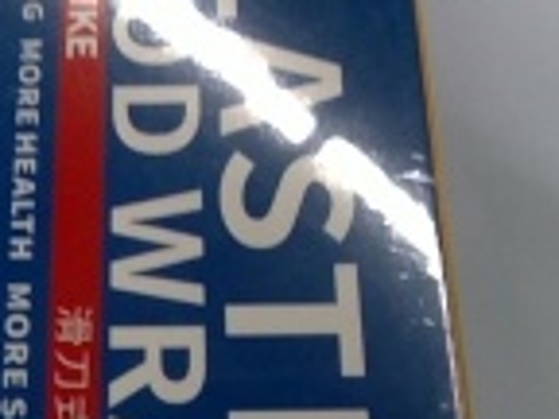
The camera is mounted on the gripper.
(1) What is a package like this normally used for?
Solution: It is normally used to hold and protect a product for storage or sale.
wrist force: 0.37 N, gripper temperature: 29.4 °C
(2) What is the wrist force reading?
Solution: The wrist force reading is 0.37 N.
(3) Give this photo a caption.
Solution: A close-up of a glossy blue package with large white sideways lettering and bright glare.
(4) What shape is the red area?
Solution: A long, straight band
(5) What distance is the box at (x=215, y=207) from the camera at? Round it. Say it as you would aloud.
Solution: four inches
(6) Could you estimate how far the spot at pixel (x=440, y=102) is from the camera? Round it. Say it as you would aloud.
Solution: six inches
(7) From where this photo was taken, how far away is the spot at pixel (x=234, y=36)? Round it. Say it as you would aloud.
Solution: four inches
